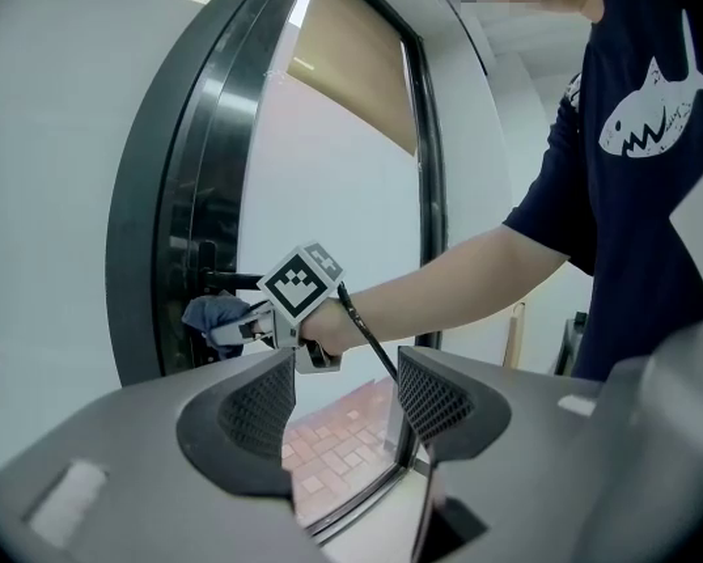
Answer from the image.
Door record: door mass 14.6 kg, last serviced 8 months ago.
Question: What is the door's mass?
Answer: The door's mass is 14.6 kg.

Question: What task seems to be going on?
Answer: Someone seems to be wiping a door's handle area with a blue cloth held in a hand-held gripper.

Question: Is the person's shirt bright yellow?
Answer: No, it's dark navy.

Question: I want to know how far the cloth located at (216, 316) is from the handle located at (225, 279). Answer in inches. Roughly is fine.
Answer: 2 inches

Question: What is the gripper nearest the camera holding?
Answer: Nothing; its jaws are empty.

